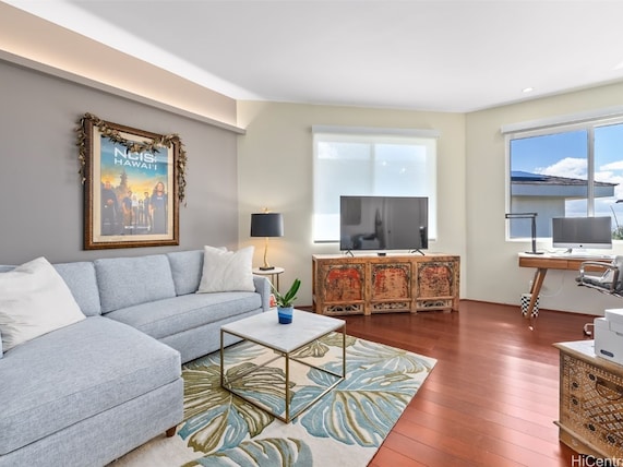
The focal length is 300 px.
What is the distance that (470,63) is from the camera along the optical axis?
3.03 meters

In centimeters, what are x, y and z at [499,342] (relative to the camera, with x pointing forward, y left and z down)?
(284, -179, 104)

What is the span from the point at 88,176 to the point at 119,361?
186 cm

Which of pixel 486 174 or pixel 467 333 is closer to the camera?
pixel 467 333

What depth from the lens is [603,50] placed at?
277cm

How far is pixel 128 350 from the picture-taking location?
154 cm

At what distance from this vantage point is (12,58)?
2.12 meters

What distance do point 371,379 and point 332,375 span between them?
0.28m

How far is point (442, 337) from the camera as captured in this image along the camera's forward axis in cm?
296

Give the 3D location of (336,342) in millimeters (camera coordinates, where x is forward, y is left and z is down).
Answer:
(2818, -237, 1029)

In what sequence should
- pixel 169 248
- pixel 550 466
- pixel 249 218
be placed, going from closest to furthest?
pixel 550 466, pixel 169 248, pixel 249 218

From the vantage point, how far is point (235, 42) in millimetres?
2656

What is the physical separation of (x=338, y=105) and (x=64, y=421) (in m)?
4.10

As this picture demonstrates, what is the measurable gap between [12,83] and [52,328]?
183 cm

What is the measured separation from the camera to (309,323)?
6.86 feet

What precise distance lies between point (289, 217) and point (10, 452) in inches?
126

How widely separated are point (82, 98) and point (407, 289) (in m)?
3.88

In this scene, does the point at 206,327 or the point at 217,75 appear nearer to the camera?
the point at 206,327

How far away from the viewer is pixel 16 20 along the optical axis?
7.24ft

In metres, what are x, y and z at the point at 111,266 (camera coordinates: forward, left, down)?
(2.48, 1.66, 0.28)

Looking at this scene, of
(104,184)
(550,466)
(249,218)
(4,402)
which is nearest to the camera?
(4,402)

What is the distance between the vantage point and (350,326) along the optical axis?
3284mm

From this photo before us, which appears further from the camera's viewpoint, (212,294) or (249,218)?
(249,218)
